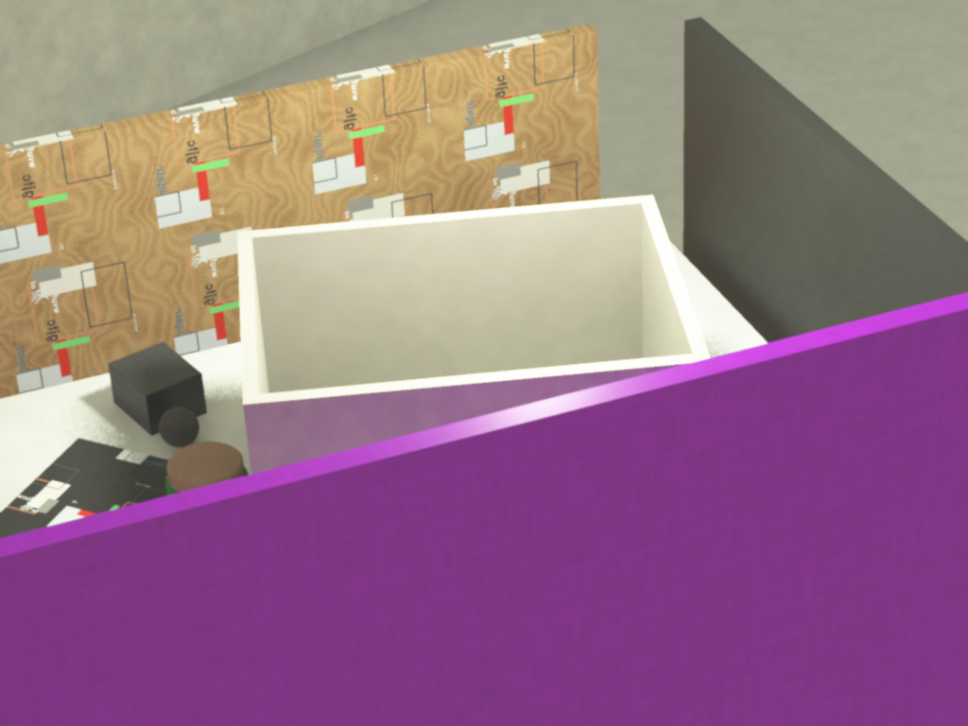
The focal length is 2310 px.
Could you work out the distance between pixel (421,165) and pixel (109,364)? [meters] A rough figure will do. Leave out the unit.
Answer:
0.5
please estimate depth for pixel (421,165)
[meters] A rough figure will do. Leave out the unit.
Answer:
2.7
does the ball at (179,426) exceed 5 metres in distance from the camera
(Y/N)
Answer:
N.
If you measured straight from the ball at (179,426) to pixel (443,251) with a ruler, what would you get? [meters] A rough figure will do. Leave out the unit.
Answer:
0.3
What's the range from the camera to pixel (109,364)? [meters] A rough figure will do. Leave out the unit.
Answer:
2.3
whats closer to the camera pixel (637,274) or pixel (79,371)
Answer:
pixel (637,274)
